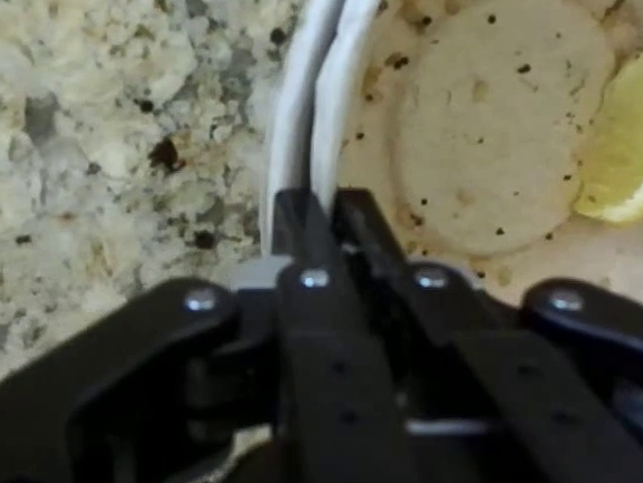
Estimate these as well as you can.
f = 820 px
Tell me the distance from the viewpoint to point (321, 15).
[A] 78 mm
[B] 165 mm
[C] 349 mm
[B] 165 mm
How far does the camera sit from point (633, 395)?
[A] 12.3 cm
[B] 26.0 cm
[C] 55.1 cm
[A] 12.3 cm
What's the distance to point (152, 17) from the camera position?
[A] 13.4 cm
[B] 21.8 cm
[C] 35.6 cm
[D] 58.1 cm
[B] 21.8 cm
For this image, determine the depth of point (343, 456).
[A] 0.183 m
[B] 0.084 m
[B] 0.084 m
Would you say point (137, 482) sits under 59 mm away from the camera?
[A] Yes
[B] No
[B] No
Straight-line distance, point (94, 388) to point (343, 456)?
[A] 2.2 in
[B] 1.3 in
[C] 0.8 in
[B] 1.3 in
